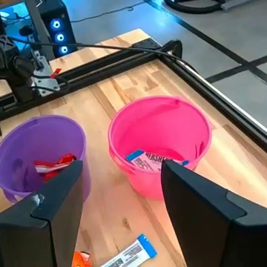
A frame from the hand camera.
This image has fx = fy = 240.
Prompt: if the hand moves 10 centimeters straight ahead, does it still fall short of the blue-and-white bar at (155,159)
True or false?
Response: True

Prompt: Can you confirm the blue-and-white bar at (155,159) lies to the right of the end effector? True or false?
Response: True

